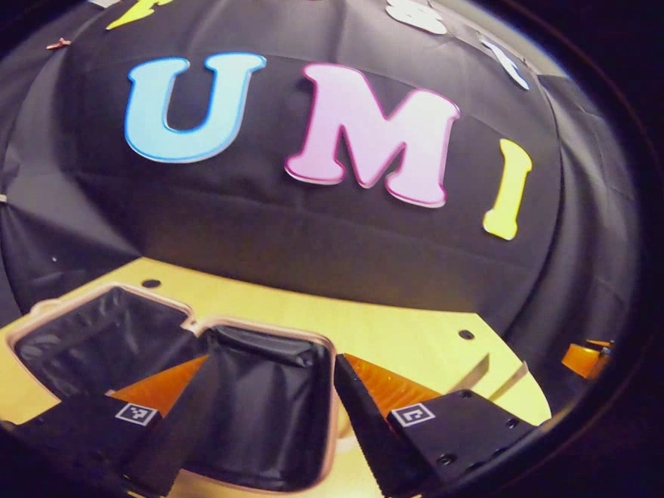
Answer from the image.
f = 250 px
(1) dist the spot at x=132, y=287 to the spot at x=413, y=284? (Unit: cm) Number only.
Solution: 64.3
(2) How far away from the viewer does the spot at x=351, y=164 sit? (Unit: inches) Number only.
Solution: 17.8
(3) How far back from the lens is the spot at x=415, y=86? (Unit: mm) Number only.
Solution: 381
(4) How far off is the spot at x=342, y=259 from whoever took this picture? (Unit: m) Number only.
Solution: 0.555
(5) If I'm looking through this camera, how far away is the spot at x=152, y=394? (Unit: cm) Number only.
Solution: 7.0
